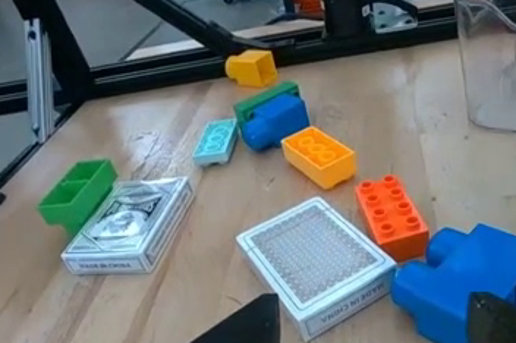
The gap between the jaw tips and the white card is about 176 mm.
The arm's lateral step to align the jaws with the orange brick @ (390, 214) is 30 mm right.
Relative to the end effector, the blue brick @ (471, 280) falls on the right.
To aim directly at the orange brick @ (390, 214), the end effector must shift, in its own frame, down.
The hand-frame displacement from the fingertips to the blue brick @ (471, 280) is 61 mm right, 50 mm down and 113 mm forward.
